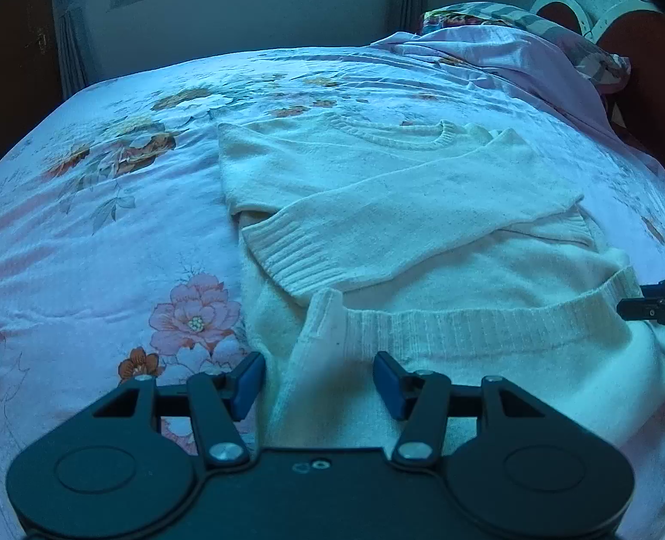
deeper object, pixel column 147, row 136 vs the cream knit sweater @ column 373, row 216: pixel column 147, row 136
camera range gap the ribbed hem @ column 480, row 328 over pixel column 214, row 414 (mm): 104
pixel column 87, row 154 camera distance (mm): 346
pixel column 229, row 308 z distance from camera (mm): 183
Distance (the ribbed hem @ column 480, row 328, pixel column 87, row 154) (mm): 520
pixel column 549, row 163 depth (from camera) (mm): 372
distance camera to the bed @ column 93, row 233 (mm): 234
range to pixel column 158, row 262 (mm): 210
